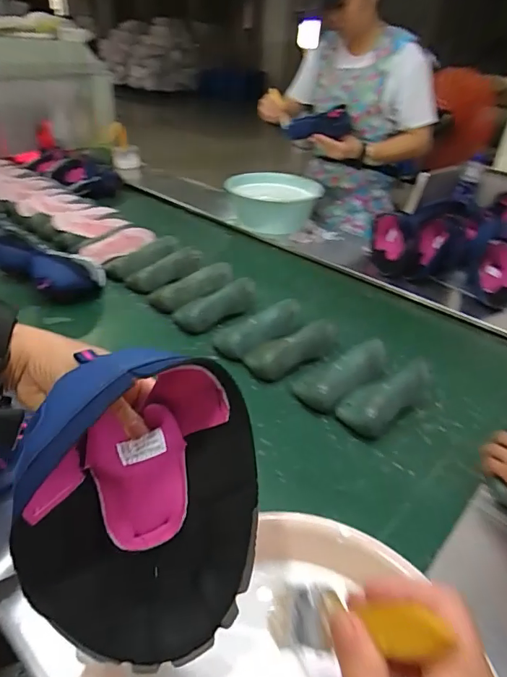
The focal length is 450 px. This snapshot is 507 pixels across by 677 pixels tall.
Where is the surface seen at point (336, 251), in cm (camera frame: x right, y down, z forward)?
(25.9, -27.0, 138.9)

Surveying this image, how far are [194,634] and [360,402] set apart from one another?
52.3cm

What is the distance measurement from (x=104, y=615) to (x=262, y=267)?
1.136 metres

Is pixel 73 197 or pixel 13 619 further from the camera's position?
pixel 73 197

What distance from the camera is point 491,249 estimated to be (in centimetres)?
119.0

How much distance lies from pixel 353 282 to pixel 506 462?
0.729 metres

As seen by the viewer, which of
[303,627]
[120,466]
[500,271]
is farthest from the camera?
[500,271]

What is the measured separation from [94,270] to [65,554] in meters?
1.009

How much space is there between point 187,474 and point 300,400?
49.4 centimetres

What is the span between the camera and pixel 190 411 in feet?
1.206

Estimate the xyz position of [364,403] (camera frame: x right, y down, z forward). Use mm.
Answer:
(190, 112, 766)

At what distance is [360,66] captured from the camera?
56.10 inches

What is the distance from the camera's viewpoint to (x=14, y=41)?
5.882 feet

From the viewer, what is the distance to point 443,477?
695 millimetres

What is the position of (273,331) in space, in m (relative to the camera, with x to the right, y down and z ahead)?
(0.042, -0.015, 0.953)

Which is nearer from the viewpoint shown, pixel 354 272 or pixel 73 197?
pixel 354 272

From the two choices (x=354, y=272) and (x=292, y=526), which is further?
(x=354, y=272)

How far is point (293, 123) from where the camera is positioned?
1.383 metres

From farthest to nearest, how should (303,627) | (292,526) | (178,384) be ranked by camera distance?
(292,526), (178,384), (303,627)

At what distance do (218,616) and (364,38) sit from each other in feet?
5.372

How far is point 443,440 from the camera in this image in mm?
769

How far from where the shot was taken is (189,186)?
188.6cm

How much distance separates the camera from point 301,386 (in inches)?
33.61
